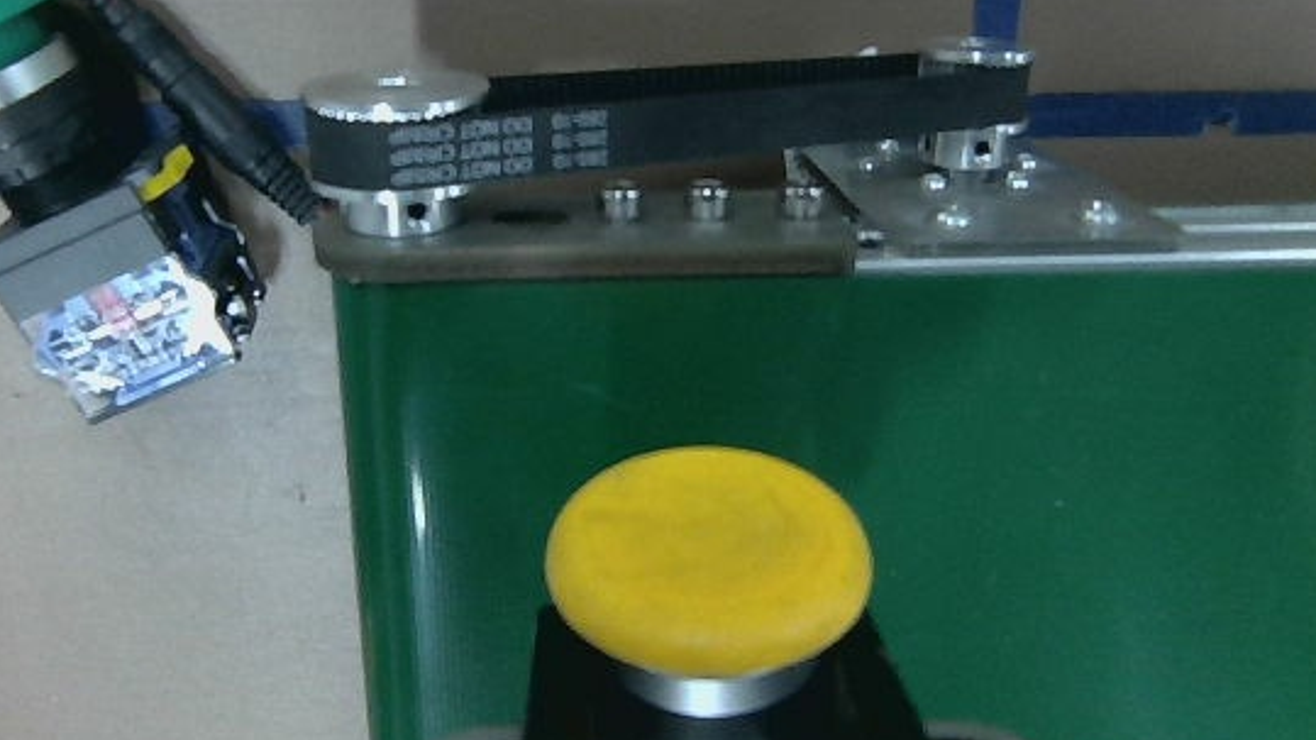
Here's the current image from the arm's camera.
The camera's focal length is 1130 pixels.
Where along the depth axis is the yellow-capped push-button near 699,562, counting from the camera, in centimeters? About 13.8 cm from the camera.
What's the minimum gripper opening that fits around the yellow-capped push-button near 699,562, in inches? The yellow-capped push-button near 699,562: about 1.6 in.
